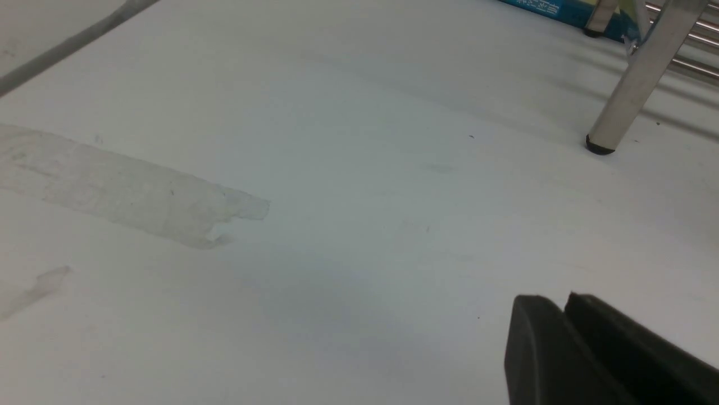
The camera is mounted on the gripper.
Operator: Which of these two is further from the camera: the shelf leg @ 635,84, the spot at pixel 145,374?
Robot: Farther: the shelf leg @ 635,84
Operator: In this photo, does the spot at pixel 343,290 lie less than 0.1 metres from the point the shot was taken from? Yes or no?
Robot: No.
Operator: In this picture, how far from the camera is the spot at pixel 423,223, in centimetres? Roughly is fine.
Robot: Roughly 30 centimetres from the viewpoint.
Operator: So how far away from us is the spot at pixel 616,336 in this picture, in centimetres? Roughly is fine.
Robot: Approximately 10 centimetres.
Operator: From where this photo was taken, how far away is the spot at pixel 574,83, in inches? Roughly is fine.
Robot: About 18 inches.
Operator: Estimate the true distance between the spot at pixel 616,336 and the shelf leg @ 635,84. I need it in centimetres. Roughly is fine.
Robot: Around 30 centimetres.
